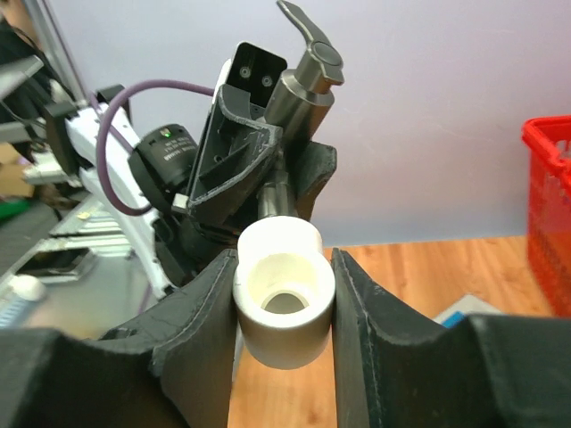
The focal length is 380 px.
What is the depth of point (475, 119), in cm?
65.0
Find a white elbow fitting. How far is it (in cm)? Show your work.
Pixel: (285, 283)
Edge pixels: (276, 367), (291, 216)
Apparent span = sqrt((291 - 276)^2 + (367 - 216)^2) = 152 px
Real span: about 5.5 cm
Distance from the camera = focal length * real span / apparent span = 380 * 5.5 / 152 = 13.8 cm
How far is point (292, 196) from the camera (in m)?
0.190
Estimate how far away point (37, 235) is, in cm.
266.7
